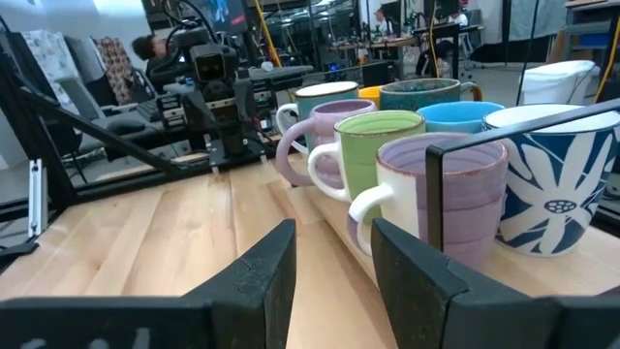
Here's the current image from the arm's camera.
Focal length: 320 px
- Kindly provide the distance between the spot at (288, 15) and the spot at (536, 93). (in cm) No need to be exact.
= 357
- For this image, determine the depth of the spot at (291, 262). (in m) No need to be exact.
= 0.09
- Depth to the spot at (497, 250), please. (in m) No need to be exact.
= 0.27
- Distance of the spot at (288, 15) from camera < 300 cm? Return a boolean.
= False
